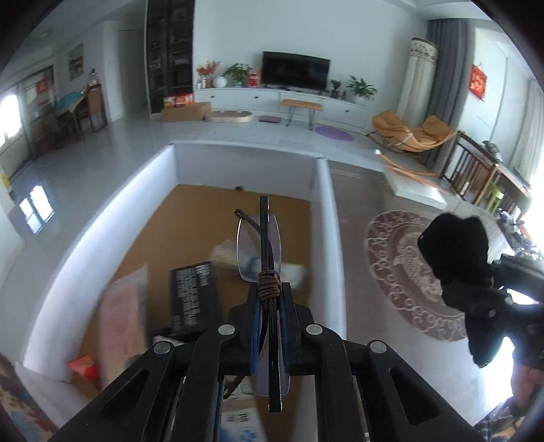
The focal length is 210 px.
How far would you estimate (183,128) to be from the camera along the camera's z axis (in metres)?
2.185

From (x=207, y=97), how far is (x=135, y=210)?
2.823m

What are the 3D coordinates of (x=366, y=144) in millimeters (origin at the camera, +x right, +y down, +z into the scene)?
(1195, -1109, 2141)

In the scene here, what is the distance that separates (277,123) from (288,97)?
1.368 feet

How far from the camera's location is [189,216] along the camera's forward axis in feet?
1.249

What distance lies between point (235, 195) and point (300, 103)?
235.1 cm

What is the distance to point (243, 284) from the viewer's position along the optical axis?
0.967 feet

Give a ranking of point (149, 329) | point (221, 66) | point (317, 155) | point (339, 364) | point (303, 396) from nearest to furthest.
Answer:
point (339, 364), point (303, 396), point (149, 329), point (317, 155), point (221, 66)

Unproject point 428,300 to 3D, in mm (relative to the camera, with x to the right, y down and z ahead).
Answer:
(290, 113, 282)

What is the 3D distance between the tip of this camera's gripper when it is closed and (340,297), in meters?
0.080

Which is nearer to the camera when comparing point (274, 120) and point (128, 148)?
point (128, 148)

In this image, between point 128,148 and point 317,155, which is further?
point 128,148

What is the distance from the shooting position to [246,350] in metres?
0.072

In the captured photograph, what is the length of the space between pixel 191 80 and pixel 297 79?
1.467 metres

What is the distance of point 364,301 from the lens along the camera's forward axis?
284 millimetres

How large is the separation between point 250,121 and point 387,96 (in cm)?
192.8

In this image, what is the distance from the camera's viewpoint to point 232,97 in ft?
7.636

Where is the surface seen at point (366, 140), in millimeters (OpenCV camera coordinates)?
(1269, -1234, 2256)

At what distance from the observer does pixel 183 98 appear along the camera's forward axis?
7.200 ft

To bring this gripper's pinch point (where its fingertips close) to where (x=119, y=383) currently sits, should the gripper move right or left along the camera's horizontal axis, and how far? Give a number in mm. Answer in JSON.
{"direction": "left", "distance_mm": 52}

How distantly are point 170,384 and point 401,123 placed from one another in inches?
94.12

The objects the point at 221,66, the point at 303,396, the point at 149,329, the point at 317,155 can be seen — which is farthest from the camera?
the point at 221,66

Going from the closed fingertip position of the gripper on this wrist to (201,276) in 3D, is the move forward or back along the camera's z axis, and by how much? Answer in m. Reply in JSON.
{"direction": "forward", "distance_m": 0.113}

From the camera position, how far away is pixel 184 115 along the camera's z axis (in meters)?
2.289

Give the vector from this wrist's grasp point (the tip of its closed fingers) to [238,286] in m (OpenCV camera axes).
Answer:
(-0.040, 0.035, 0.162)

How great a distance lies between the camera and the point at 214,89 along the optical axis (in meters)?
2.256

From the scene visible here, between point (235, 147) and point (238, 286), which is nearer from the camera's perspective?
point (238, 286)
